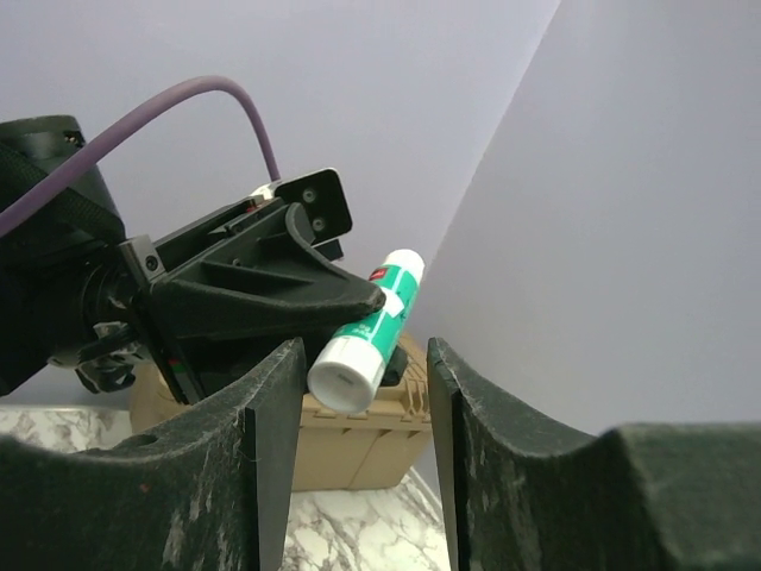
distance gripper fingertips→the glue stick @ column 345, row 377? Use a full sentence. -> The separation between the fingertips and the glue stick @ column 345, row 377 measures 2.2 centimetres.
